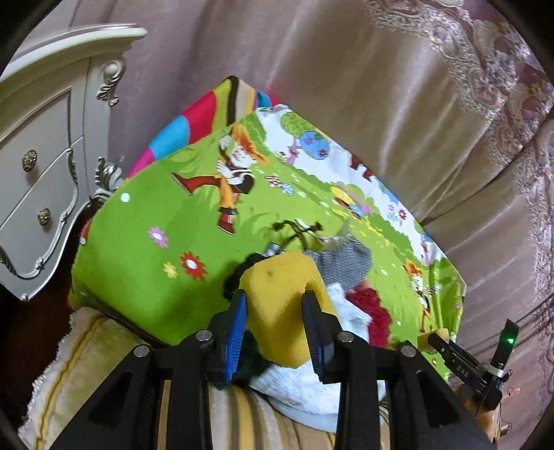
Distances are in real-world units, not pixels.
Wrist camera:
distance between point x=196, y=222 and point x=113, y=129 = 38.9 centimeters.
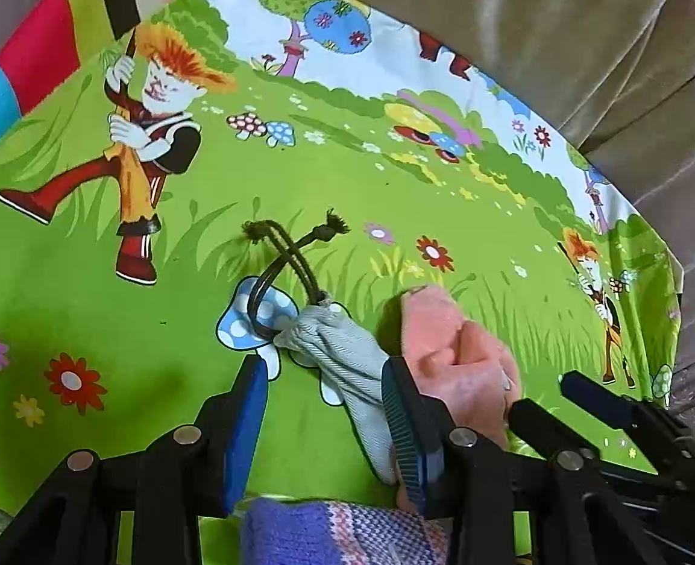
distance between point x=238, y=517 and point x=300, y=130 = 31.5 centimeters.
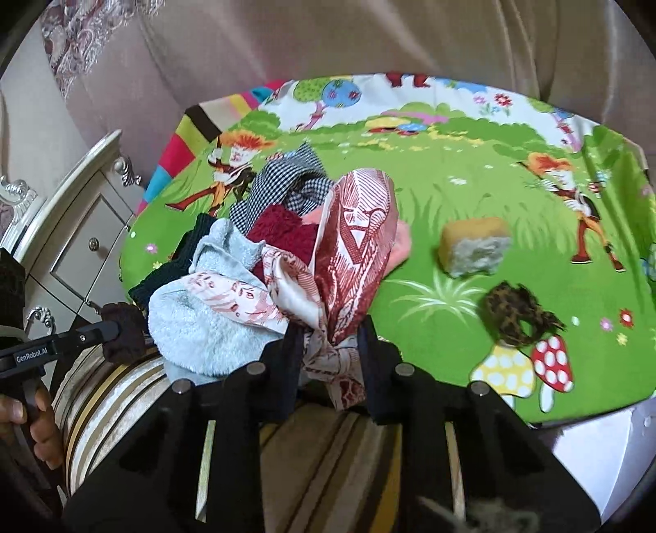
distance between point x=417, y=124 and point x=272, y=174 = 35.7 centimeters.
